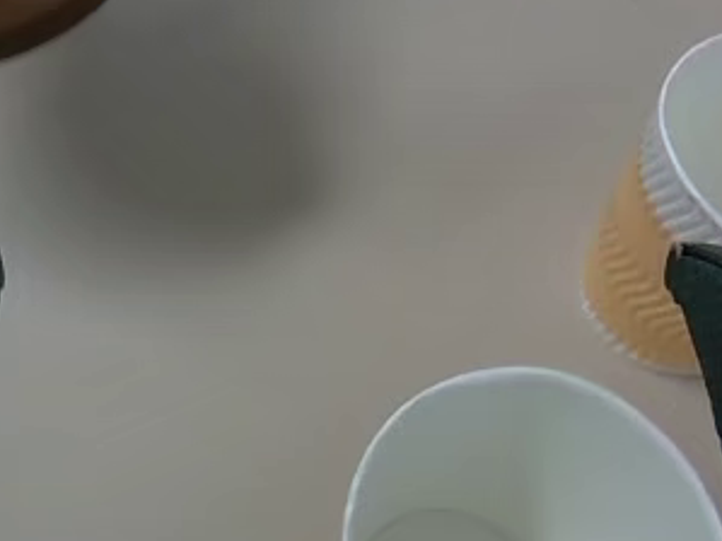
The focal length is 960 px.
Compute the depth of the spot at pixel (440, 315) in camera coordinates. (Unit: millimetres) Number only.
296
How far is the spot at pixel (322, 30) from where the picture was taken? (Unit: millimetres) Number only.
337
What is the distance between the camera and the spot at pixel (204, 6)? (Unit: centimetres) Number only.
33.3
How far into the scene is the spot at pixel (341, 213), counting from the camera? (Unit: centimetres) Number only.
30.6
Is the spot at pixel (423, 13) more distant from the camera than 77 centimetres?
no
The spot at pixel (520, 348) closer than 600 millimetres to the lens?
yes
